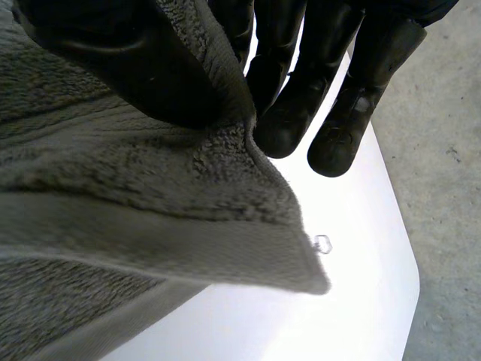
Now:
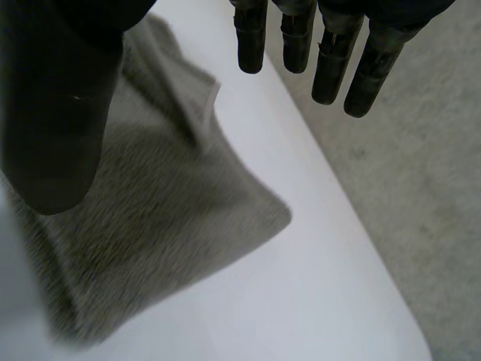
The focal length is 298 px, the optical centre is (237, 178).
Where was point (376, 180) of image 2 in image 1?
[407, 81]
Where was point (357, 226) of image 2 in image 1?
[369, 137]
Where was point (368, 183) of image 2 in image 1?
[395, 84]
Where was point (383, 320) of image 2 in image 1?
[372, 246]
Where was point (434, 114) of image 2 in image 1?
out of view
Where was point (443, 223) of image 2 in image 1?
[480, 145]
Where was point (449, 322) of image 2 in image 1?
[451, 257]
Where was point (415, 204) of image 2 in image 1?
[450, 118]
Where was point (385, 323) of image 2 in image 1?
[373, 249]
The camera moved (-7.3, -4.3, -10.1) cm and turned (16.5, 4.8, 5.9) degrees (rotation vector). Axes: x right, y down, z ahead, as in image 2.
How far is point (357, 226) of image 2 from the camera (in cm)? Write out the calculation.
Match in image 1: (369, 137)
Lens distortion: small
Without the rotation = (369, 137) rotated by (-16.5, -4.8, -5.9) degrees = (339, 212)
Disparity in x = 339 - 357 = -18 px
Pixels from centre = 339 - 237 = 102 px
Depth = (focal length * move right - pixels from centre * move ahead) / disparity = (298 * (-7.3) - 102 * (-10.1)) / (-18) = (-2175.4 - (-1030.2)) / (-18) = -1145.2 / (-18) = 63.6 cm
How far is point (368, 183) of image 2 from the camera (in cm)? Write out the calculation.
Match in image 1: (395, 84)
Lens distortion: small
Without the rotation = (395, 84) rotated by (-16.5, -4.8, -5.9) degrees = (352, 161)
Disparity in y = 161 - 183 = -22 px
Pixels from centre = 161 - 178 = -17 px
Depth = (focal length * move down - pixels from centre * move ahead) / disparity = (298 * (-4.3) - (-17) * (-10.1)) / (-22) = (-1281.4 - 171.7) / (-22) = -1453.1 / (-22) = 66.0 cm
